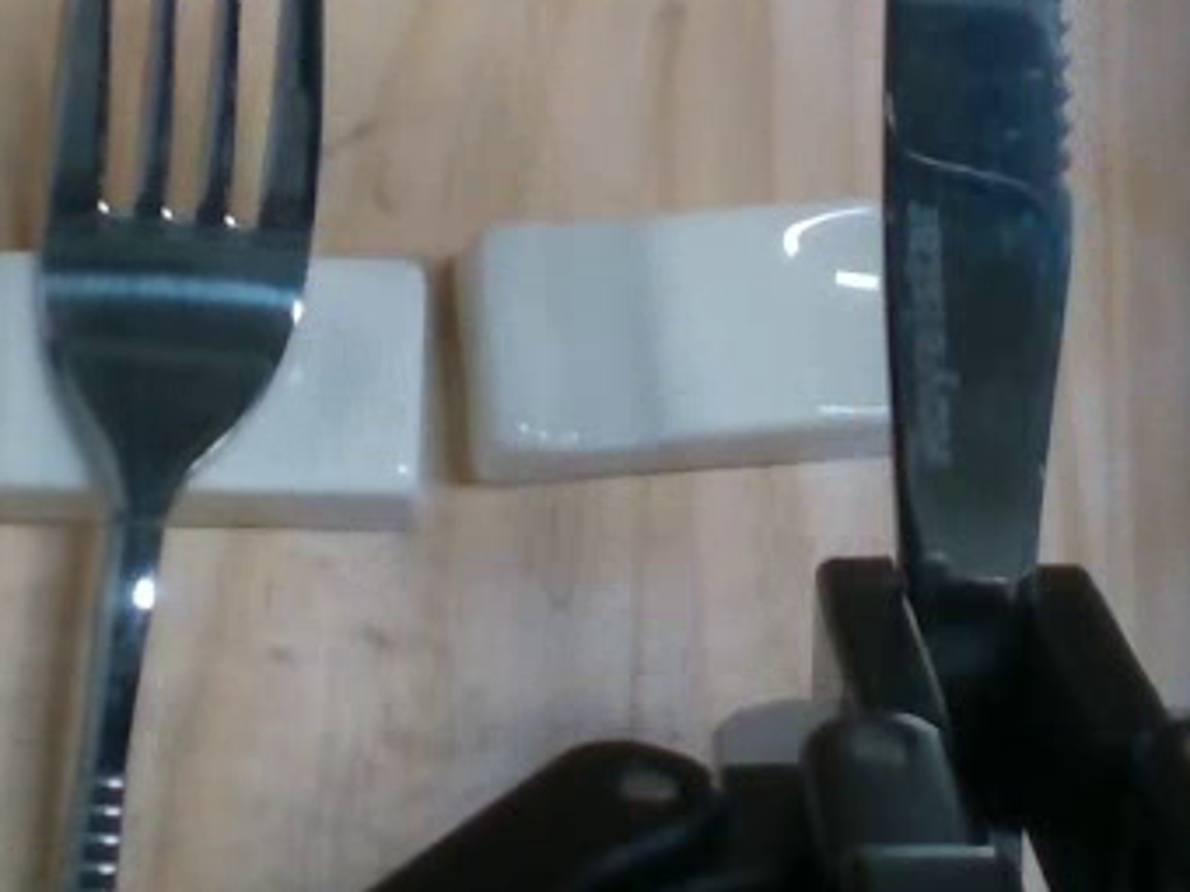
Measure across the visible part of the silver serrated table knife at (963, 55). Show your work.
Physical size ≈ 1.4 cm
Opposite edges: (887, 55), (1062, 55)
Apparent size = 1062 - 887 = 175 px
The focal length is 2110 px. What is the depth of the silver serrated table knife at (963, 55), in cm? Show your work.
Distance = focal length · physical size / apparent size = 2110 · 1.4 / 175 = 16.9 cm
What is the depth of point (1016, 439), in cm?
17.5
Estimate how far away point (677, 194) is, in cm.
29.4
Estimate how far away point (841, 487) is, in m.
0.283
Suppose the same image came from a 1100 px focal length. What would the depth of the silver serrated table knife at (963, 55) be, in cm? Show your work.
Distance = focal length · physical size / apparent size = 1100 · 1.4 / 175 = 8.8 cm
